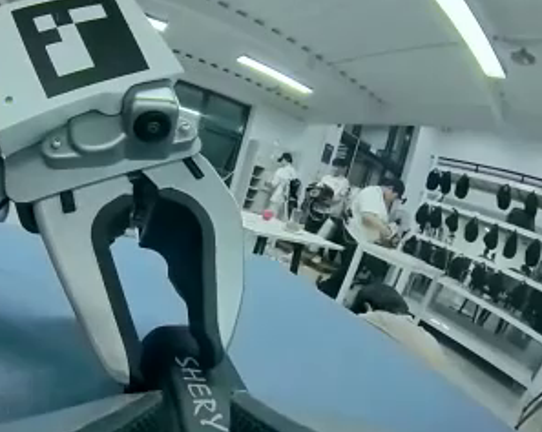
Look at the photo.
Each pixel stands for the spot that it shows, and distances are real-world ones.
Query: Point 427,97 to point 294,323, how far?
Result: 437.3 cm
Query: Taking depth into account, what's the distance between point 41,168 and point 86,132?
Result: 2.9 cm
Query: Of point 26,185 and point 294,323, which has the smaller depth?
Result: Point 26,185
Query: distance camera point 427,97
Result: 371.7 cm
